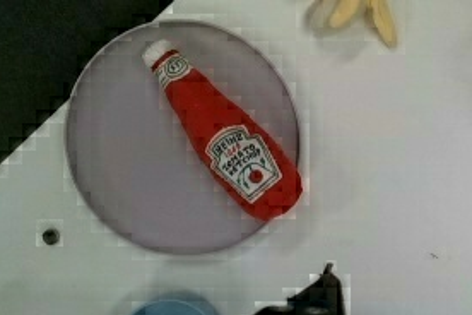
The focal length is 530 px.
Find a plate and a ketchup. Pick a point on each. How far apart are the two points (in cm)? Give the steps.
Plate: at (112, 172), depth ≈ 52.5 cm
Ketchup: at (226, 142), depth ≈ 49.6 cm
Difference in the image plane ≈ 12.1 cm
Depth difference = 52.5 - 49.6 = 2.9 cm
Distance = √(difference in the image plane² + depth difference²) = √(12.1² + 2.9²) = 12.4 cm
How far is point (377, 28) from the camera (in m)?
0.540
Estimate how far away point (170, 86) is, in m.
0.511
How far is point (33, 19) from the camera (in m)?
1.295
